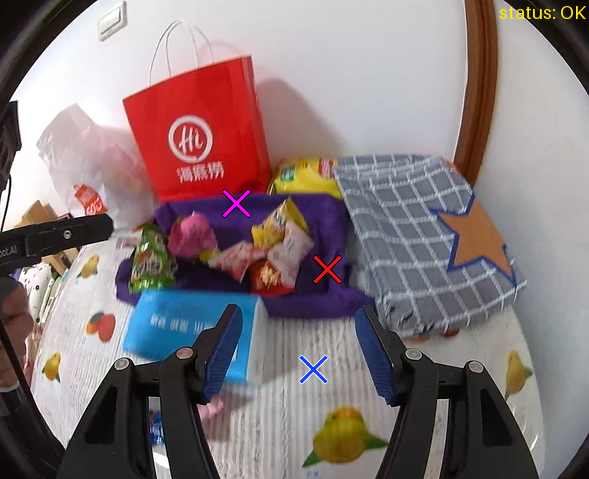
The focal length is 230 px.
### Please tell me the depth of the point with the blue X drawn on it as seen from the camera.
Around 0.218 m.

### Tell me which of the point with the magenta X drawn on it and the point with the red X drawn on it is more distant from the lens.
The point with the magenta X drawn on it.

